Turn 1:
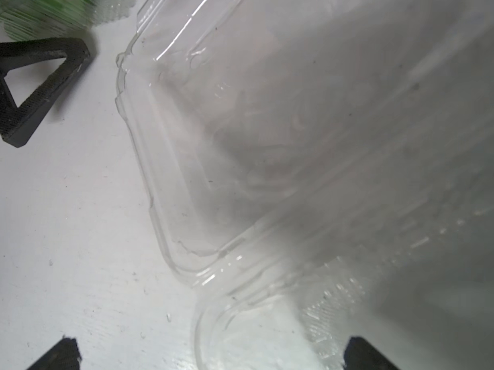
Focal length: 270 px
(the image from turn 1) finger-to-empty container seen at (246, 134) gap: 93 mm
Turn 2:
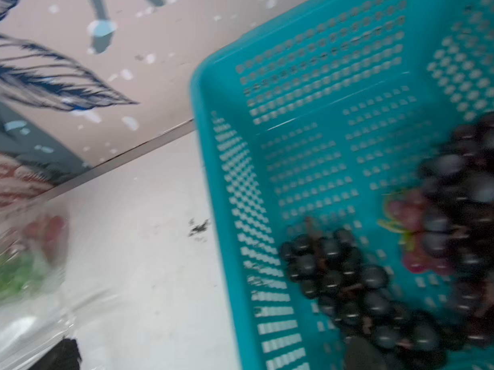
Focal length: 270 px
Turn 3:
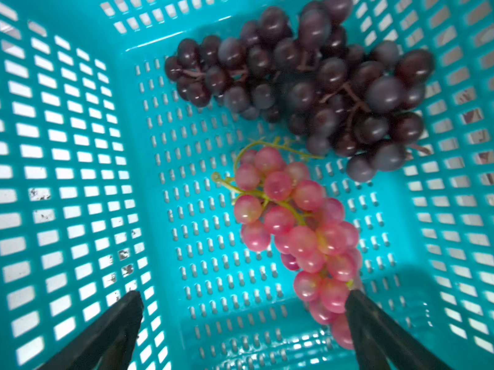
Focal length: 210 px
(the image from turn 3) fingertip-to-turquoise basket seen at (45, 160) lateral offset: Left: 109 mm
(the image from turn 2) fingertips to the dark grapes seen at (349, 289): 174 mm
